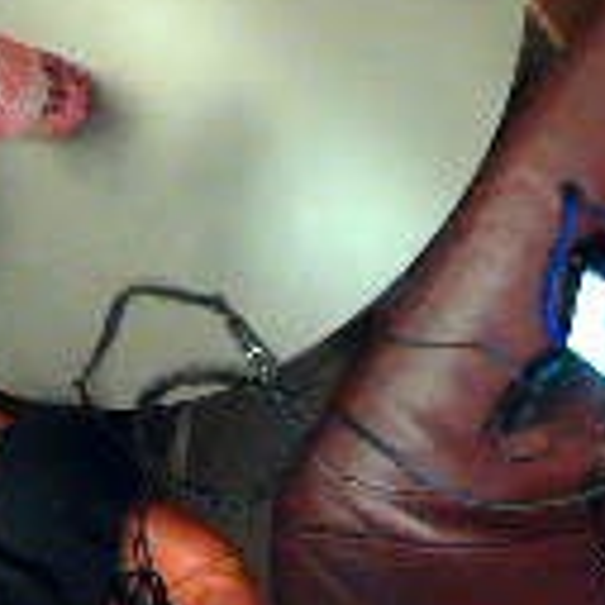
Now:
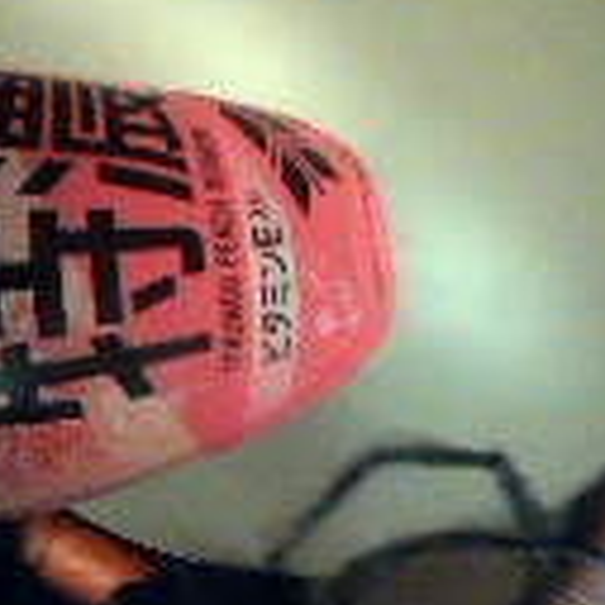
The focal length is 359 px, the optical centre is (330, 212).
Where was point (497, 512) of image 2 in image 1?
[231, 352]
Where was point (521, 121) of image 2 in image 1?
[201, 63]
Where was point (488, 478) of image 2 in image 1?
[217, 320]
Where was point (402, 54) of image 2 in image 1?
[127, 29]
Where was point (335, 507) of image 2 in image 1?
[115, 341]
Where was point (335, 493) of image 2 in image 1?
[112, 328]
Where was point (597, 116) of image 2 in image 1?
[263, 53]
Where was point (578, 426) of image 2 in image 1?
[279, 285]
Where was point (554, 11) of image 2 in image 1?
out of view
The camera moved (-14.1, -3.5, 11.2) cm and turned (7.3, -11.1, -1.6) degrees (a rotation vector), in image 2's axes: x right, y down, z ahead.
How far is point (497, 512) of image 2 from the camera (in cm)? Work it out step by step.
In image 1: (231, 352)
Lens distortion: too large to triangulate
Estimated depth ~ 17.6 cm
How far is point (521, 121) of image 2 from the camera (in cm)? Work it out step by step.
In image 1: (201, 63)
Lens distortion: too large to triangulate
Estimated depth ~ 16.7 cm
